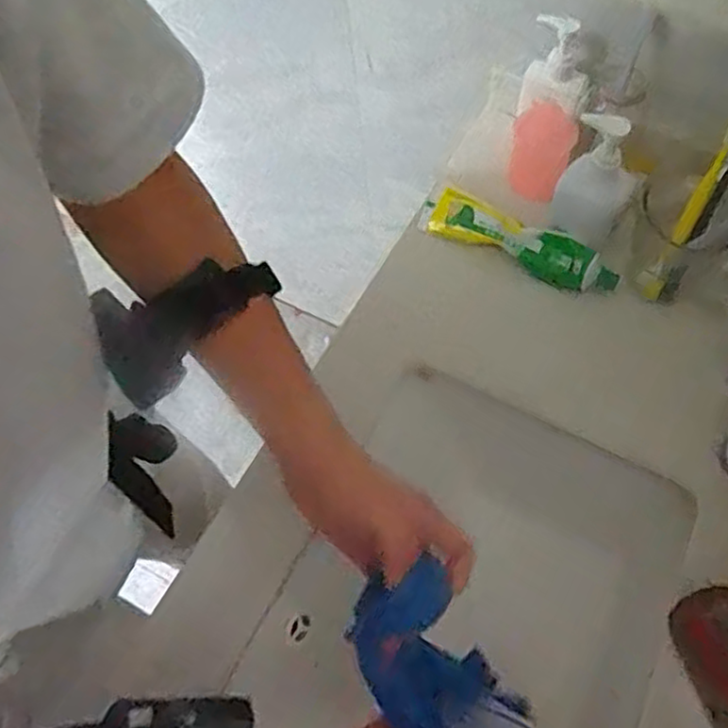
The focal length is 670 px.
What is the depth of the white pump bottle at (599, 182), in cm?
60.7
